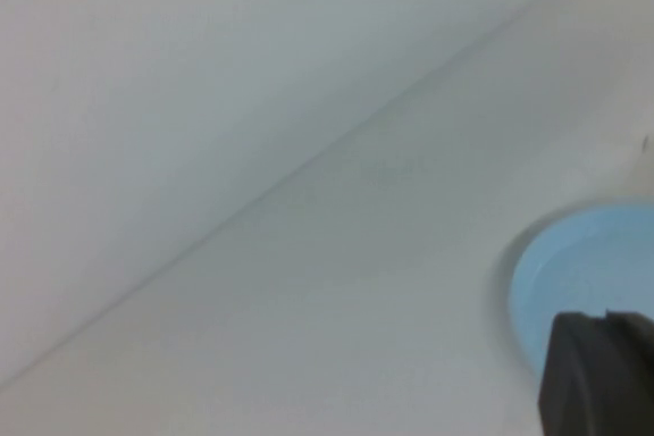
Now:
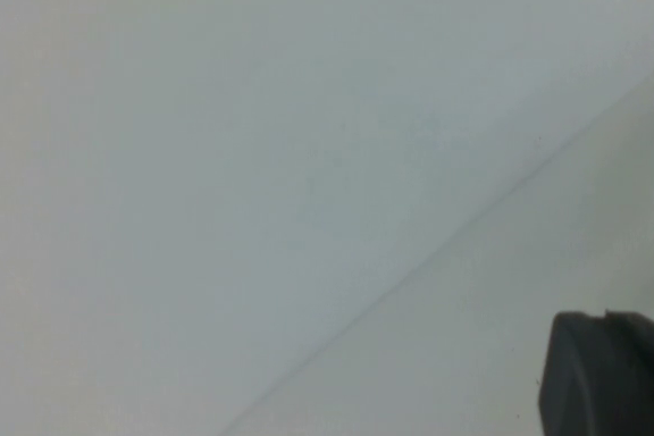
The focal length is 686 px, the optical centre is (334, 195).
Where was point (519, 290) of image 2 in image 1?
[374, 228]
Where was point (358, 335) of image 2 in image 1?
[211, 252]
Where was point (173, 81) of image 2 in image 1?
[21, 15]
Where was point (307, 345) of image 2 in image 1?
[157, 262]
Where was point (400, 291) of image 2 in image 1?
[256, 208]
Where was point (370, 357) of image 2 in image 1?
[224, 279]
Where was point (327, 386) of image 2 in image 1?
[178, 305]
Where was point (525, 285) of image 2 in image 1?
[379, 224]
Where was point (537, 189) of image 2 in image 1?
[399, 115]
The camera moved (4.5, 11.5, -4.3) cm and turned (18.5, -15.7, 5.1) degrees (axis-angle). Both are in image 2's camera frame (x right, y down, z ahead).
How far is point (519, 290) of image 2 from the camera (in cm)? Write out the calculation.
Same point in image 1: (374, 228)
Lens distortion: small
Corrected for the turn = (374, 228) rotated by (-18.5, 15.7, -5.1) degrees = (597, 459)
Shift in y = 459 - 290 = 169 px
Pixels from centre = 459 - 195 = 264 px
Depth = (focal length · move down - pixels from centre · move ahead) / shift = (686 · 11.5 - 264 · (-4.3)) / 169 = (7889 - (-1135.2)) / 169 = 9024.2 / 169 = 53.4 cm
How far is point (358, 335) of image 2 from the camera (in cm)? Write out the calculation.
Same point in image 1: (211, 252)
Lens distortion: small
Corrected for the turn = (211, 252) rotated by (-18.5, 15.7, -5.1) degrees = (416, 492)
Shift in y = 492 - 335 = 157 px
Pixels from centre = 492 - 195 = 297 px
Depth = (focal length · move down - pixels from centre · move ahead) / shift = (686 · 11.5 - 297 · (-4.3)) / 157 = (7889 - (-1277.1)) / 157 = 9166.1 / 157 = 58.4 cm
